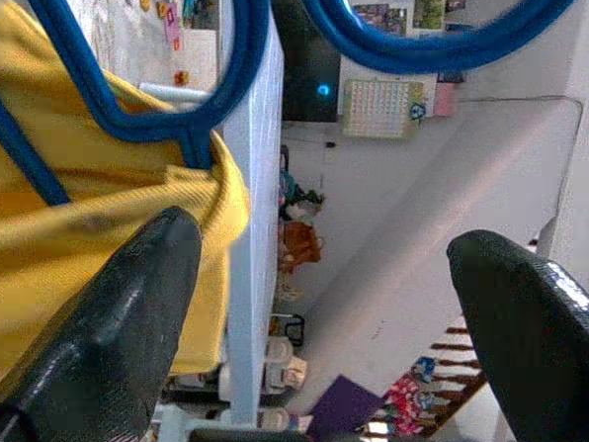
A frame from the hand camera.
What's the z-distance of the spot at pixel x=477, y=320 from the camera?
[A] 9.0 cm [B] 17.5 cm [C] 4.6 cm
A
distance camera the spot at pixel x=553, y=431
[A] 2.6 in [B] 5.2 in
A
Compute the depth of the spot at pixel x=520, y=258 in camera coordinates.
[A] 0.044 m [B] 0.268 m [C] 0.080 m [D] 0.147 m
C
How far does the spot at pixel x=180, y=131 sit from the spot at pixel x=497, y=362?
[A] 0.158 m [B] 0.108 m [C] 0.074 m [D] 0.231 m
B
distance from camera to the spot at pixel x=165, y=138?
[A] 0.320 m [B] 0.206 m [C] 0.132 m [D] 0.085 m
C
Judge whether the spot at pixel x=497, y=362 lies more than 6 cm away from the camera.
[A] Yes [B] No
A
